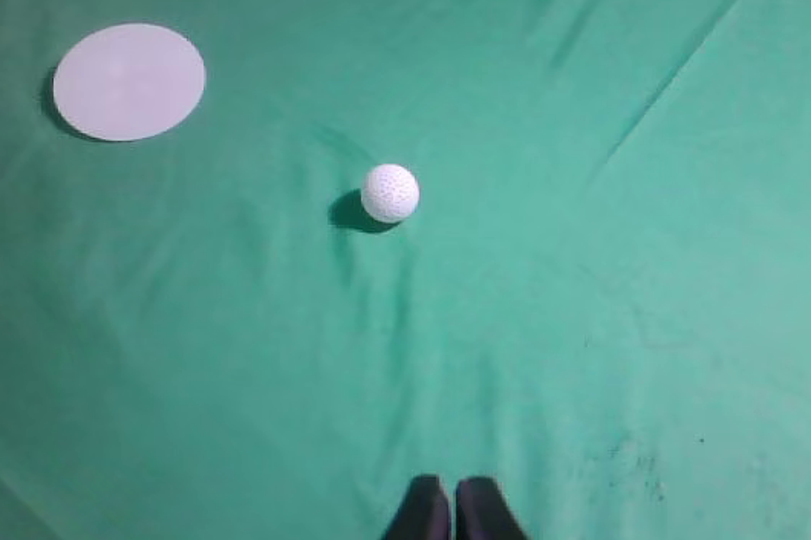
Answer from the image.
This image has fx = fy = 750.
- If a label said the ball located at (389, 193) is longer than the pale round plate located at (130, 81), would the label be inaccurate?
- Yes
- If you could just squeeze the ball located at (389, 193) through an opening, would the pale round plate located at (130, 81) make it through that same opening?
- No
